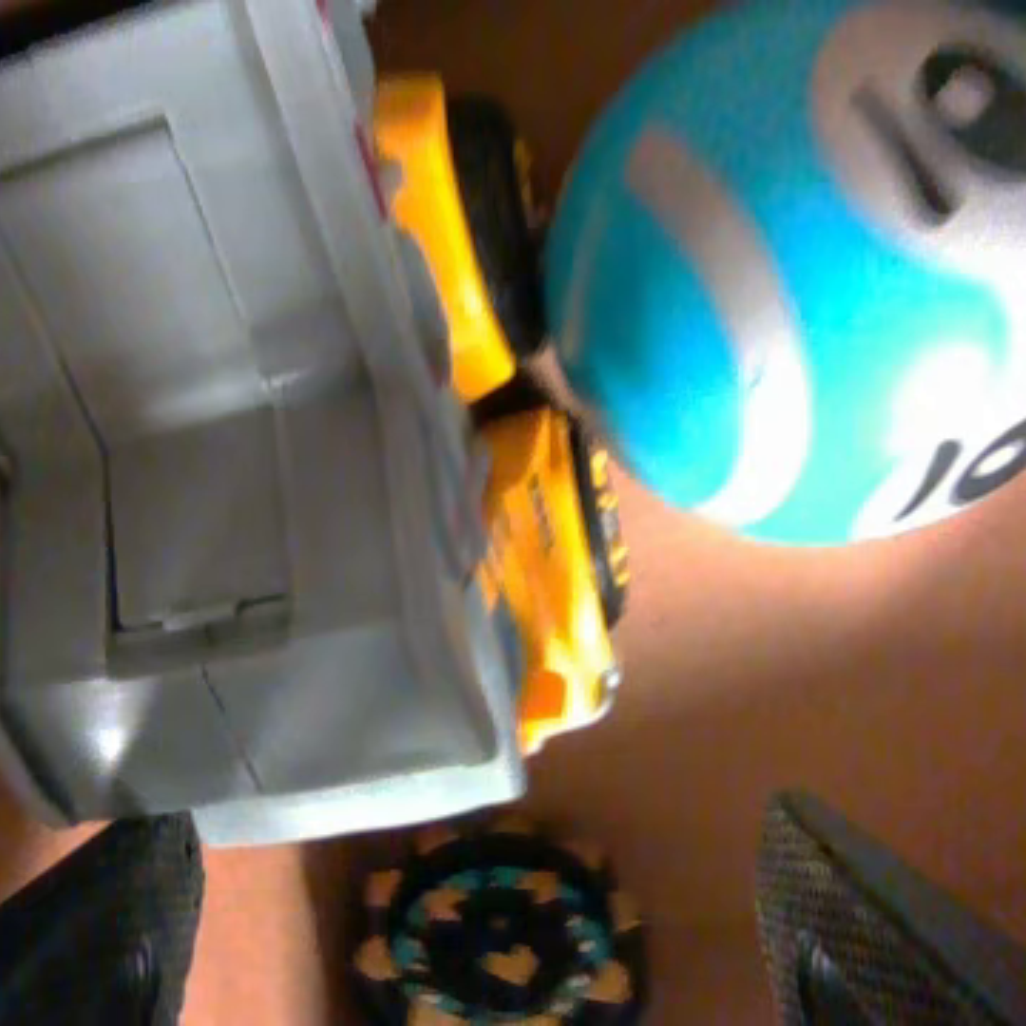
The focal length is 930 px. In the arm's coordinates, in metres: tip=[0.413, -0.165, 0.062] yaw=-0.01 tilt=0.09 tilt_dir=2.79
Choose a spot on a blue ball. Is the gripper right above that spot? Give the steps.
Blue ball: pixel (845, 257)
Where the gripper would land: (515, 551)
Offset right in the picture ≈ 0.029 m
Offset up in the picture ≈ 0.058 m
Picture right, in the arm's axes = (cos(yaw), sin(yaw)) = (cos(-0.01), sin(-0.01)) = (1.000, -0.010)
Picture up, in the arm's axes = (-sin(yaw), cos(yaw)) = (0.010, 1.000)
Move = offset right * picture right + offset up * picture up = 0.029 * (1.000, -0.010) + 0.058 * (0.010, 1.000) = (0.030, 0.058) m
Target = tip + move = (0.413, -0.165) + (0.030, 0.058) = (0.443, -0.107) m
Length of the move = sqrt(0.030^2 + 0.058^2) = 0.065 m
Lined up (within 0.02 m)? 0.065 >= 0.02, so no
